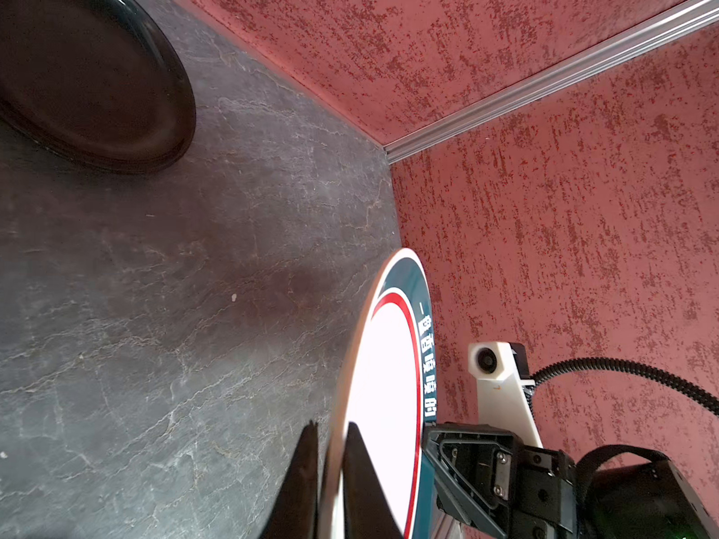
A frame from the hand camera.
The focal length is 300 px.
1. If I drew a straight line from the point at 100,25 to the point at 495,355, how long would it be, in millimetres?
410 millimetres
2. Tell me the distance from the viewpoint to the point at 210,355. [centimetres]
25.7 centimetres
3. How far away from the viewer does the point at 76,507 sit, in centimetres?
16.7 centimetres
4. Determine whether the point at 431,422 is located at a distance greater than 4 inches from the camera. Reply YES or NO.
YES
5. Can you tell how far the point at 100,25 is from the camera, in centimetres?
21.3 centimetres
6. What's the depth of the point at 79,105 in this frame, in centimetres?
19.5 centimetres
